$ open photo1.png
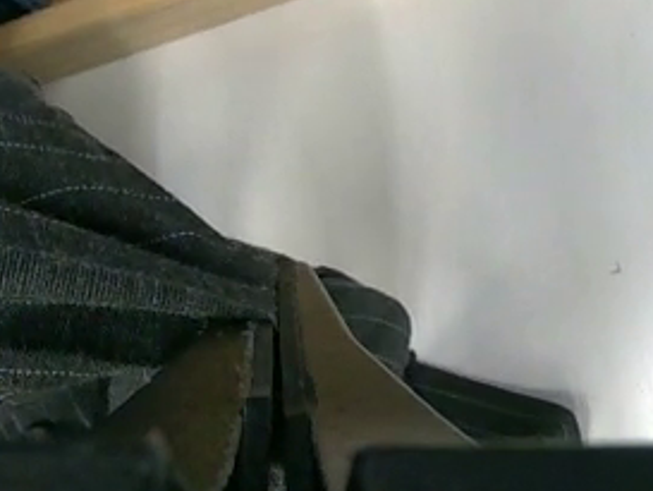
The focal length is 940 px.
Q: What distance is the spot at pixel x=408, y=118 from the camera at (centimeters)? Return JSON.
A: {"answer_cm": 44.1}
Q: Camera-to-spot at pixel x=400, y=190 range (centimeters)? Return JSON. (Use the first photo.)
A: {"answer_cm": 43.9}
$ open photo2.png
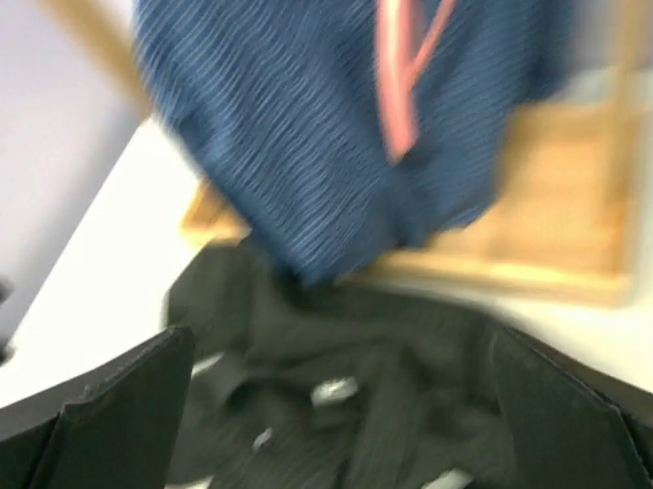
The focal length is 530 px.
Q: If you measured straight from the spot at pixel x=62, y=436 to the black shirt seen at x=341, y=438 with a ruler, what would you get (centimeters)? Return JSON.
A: {"answer_cm": 44.2}
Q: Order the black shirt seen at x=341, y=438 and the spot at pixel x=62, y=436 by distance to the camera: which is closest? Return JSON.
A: {"answer": "spot at pixel x=62, y=436"}
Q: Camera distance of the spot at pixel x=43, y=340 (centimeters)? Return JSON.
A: {"answer_cm": 80.2}
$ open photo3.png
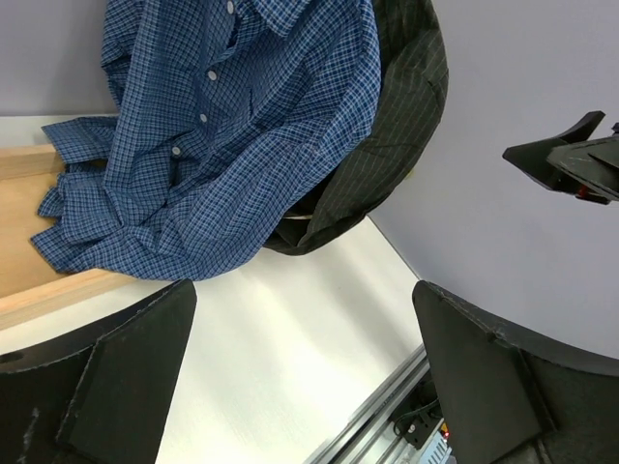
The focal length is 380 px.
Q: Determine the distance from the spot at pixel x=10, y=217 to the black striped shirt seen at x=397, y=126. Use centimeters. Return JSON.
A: {"answer_cm": 53.1}
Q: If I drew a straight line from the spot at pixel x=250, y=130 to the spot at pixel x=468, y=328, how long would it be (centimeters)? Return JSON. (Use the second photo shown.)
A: {"answer_cm": 28.4}
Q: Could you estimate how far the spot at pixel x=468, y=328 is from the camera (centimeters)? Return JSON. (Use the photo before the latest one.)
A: {"answer_cm": 50.3}
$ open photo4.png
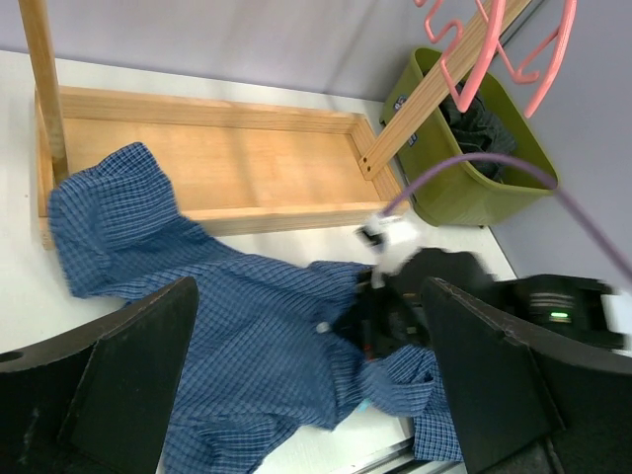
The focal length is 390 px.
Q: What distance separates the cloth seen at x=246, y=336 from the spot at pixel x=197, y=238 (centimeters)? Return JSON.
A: {"answer_cm": 14.9}
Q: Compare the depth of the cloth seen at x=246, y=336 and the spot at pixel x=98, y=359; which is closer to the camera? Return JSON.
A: {"answer": "spot at pixel x=98, y=359"}
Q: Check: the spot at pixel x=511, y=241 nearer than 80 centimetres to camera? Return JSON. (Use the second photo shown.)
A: {"answer": true}
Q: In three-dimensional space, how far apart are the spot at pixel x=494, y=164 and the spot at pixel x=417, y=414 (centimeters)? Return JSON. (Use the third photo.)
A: {"answer_cm": 53.5}
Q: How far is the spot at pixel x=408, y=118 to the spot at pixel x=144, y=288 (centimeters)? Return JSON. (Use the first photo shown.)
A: {"answer_cm": 32.2}
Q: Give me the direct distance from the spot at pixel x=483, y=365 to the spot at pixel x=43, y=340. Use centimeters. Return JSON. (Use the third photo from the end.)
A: {"answer_cm": 66.2}
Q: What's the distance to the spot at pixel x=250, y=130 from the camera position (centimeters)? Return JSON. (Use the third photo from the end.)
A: {"answer_cm": 36.2}
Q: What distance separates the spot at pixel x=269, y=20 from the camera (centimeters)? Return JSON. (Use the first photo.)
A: {"answer_cm": 46.3}
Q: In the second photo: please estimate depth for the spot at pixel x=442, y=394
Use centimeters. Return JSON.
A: {"answer_cm": 45.7}
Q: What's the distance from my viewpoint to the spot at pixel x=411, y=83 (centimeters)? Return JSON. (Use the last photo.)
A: {"answer_cm": 77.5}
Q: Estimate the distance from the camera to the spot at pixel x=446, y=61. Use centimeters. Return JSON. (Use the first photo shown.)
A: {"answer_cm": 43.8}
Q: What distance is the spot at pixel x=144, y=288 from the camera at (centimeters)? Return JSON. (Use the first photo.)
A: {"answer_cm": 13.3}
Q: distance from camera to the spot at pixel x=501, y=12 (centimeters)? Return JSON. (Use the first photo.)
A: {"answer_cm": 43.3}
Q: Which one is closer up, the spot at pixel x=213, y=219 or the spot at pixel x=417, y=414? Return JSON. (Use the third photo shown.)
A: {"answer": "spot at pixel x=213, y=219"}
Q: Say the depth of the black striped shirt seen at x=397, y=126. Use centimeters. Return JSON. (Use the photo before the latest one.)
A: {"answer_cm": 47.1}
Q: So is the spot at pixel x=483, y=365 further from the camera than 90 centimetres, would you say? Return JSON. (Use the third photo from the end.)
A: {"answer": false}
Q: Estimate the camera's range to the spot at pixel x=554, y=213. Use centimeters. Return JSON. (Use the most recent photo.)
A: {"answer_cm": 82.5}
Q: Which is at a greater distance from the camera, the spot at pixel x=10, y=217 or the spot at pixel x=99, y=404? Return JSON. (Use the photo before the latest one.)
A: {"answer": "spot at pixel x=10, y=217"}
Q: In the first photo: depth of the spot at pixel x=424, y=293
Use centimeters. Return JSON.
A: {"answer_cm": 43.3}
